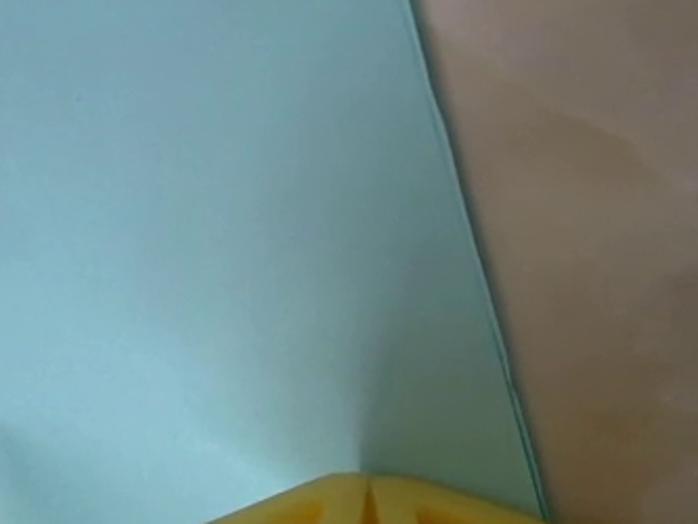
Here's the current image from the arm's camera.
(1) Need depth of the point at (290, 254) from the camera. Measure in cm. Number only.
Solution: 8.3
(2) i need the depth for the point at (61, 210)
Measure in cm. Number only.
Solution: 10.0
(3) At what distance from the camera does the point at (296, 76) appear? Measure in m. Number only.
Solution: 0.072
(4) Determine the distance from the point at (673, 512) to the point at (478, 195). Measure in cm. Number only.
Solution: 3.3
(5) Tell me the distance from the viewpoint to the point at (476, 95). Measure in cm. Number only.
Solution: 6.4
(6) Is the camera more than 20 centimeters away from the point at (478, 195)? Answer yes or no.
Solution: no
